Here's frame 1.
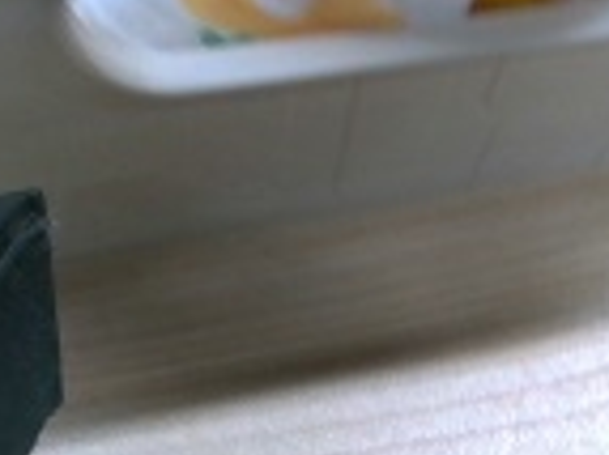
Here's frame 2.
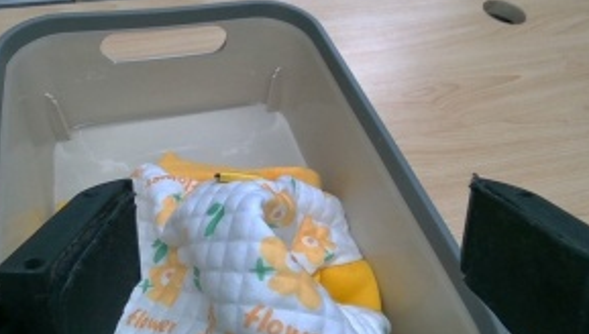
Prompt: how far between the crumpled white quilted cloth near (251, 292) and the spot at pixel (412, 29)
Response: About 39.0 centimetres

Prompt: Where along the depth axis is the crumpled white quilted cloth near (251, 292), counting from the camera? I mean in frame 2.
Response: About 15.3 centimetres

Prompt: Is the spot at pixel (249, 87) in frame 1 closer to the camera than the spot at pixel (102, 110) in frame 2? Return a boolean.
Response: True

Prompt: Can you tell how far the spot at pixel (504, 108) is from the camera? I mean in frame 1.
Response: About 13.7 centimetres

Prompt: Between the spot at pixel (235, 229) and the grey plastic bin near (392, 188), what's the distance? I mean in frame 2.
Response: About 9.6 centimetres

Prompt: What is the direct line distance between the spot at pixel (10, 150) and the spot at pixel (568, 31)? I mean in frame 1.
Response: About 7.4 centimetres

